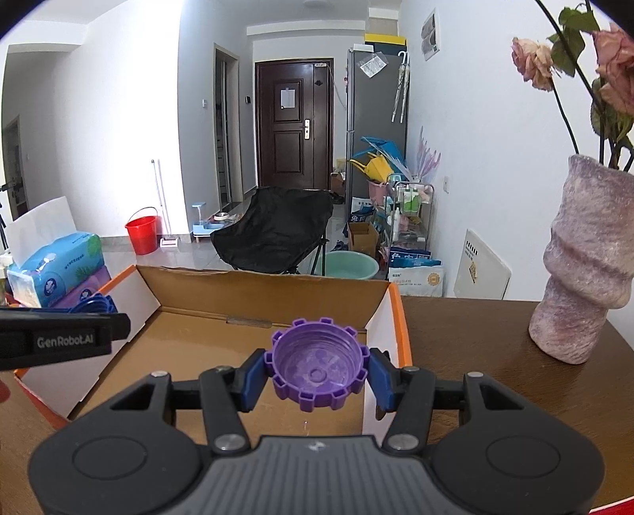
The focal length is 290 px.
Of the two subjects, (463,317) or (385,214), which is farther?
(385,214)

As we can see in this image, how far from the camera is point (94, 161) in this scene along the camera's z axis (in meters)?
2.157

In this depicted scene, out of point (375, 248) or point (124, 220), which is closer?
point (375, 248)

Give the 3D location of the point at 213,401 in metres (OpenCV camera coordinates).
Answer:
(-0.029, 0.032, 0.074)

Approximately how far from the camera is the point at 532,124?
61.7cm

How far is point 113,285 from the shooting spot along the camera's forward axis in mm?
292

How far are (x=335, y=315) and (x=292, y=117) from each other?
14.360 ft

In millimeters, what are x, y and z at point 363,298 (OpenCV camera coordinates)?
(47, 13, 309)

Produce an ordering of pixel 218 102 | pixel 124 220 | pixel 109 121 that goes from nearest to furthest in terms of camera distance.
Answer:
pixel 109 121 < pixel 124 220 < pixel 218 102

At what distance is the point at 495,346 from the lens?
306 mm

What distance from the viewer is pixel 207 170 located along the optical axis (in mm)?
2795

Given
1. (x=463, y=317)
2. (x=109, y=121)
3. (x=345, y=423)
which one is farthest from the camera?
(x=109, y=121)

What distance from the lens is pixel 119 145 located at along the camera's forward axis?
2.085 meters

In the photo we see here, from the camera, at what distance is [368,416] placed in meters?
0.222

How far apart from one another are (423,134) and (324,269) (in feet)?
4.161

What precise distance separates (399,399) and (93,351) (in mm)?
137

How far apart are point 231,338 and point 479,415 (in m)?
0.298

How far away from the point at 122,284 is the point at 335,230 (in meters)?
2.463

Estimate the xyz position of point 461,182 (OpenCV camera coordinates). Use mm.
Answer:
(693, -504, 1257)

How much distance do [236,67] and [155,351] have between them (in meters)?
4.053

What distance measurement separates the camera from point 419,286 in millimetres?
1457

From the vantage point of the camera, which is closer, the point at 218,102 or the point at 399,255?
the point at 399,255

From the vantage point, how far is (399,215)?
5.597 feet
